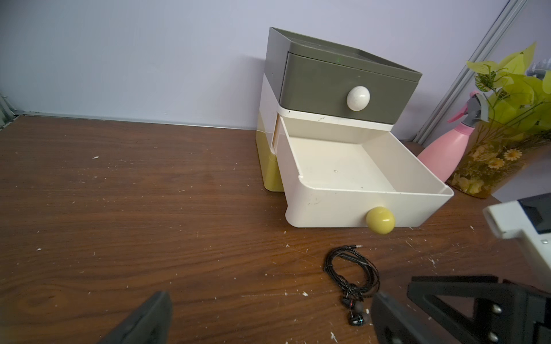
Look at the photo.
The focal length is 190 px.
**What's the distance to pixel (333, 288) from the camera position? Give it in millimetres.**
It's 253 millimetres away.

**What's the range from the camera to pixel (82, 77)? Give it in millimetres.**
Close to 403 millimetres.

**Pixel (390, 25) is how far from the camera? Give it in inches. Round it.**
Somewhere near 19 inches.

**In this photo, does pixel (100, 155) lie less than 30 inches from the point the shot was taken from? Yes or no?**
yes

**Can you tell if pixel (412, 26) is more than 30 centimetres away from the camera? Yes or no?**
yes

